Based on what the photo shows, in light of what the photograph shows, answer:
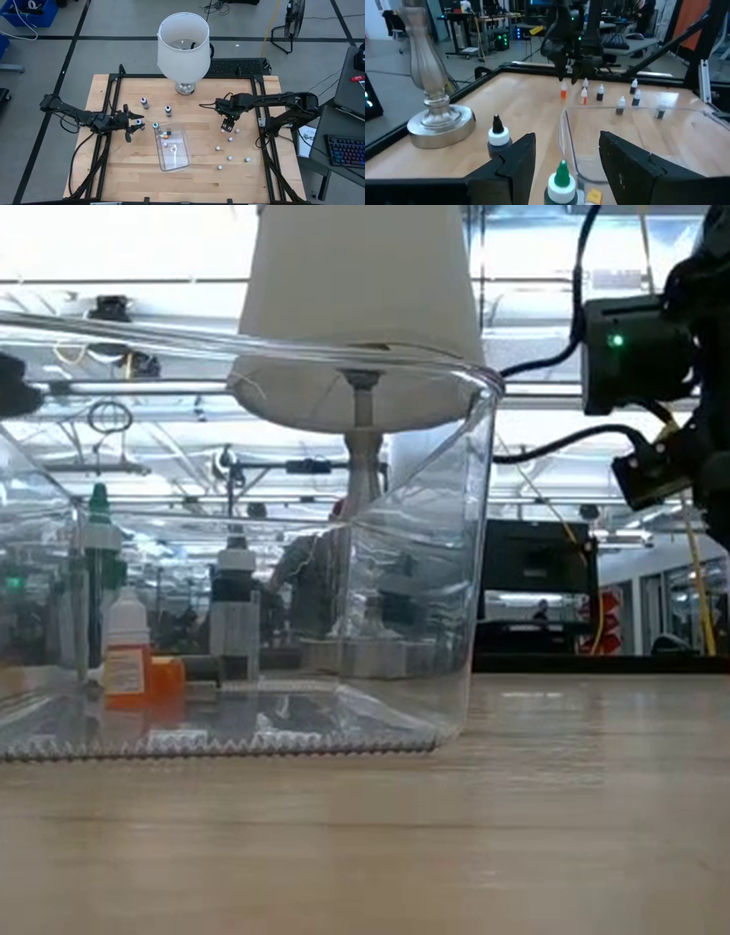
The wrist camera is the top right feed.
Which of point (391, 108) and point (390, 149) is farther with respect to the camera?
point (391, 108)

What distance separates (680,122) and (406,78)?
11.613 feet

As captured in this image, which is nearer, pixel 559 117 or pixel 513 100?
pixel 559 117

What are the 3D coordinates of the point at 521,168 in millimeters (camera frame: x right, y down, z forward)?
(-11, 25, 72)

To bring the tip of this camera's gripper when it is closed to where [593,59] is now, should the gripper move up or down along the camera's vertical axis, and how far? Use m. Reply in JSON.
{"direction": "up", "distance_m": 0.130}

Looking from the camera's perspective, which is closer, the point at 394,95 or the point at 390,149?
the point at 390,149

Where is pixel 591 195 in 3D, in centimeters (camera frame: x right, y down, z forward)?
(5.7, 12.4, 24.9)

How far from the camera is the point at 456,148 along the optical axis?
36.2cm

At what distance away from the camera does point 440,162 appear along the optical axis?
12.89 inches

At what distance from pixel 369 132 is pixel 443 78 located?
1953mm

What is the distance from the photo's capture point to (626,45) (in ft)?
3.07

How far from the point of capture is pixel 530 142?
3.51 inches

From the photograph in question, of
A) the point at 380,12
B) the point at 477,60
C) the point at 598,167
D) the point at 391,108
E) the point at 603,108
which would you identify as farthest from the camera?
the point at 380,12

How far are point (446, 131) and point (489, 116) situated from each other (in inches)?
4.82

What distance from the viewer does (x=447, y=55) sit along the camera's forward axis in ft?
12.91

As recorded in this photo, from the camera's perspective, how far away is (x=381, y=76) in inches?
116.06

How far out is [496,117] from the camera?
0.24 m

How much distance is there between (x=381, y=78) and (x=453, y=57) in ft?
4.12

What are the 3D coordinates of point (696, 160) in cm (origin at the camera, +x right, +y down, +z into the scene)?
(27.4, 10.5, 33.9)

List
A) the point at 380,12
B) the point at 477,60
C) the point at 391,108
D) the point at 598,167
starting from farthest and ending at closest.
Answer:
the point at 380,12, the point at 477,60, the point at 391,108, the point at 598,167

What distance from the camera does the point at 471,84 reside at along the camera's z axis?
24.18 inches

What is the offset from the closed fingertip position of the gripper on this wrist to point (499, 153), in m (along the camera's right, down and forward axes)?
(-0.078, 0.049, 0.143)

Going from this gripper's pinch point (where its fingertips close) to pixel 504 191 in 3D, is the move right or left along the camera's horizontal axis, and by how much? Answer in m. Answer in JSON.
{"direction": "left", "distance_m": 0.023}

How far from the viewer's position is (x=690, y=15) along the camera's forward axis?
3.44 m

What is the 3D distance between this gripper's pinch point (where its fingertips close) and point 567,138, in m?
0.29

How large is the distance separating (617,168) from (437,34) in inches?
196.53

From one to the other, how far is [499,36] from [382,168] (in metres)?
4.15
